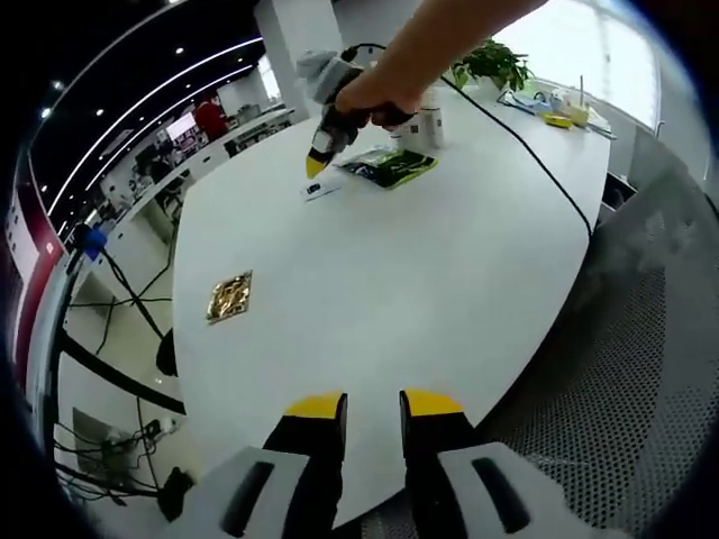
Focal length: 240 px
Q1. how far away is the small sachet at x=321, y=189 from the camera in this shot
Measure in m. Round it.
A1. 0.36 metres.

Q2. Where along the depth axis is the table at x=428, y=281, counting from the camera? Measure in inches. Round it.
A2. 8 inches.

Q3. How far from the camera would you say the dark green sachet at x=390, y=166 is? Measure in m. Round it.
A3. 0.36 metres.

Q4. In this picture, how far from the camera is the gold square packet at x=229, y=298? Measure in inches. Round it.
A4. 10 inches.

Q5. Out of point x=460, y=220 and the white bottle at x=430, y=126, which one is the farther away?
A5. The white bottle at x=430, y=126.

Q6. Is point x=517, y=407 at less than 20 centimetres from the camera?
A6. Yes.

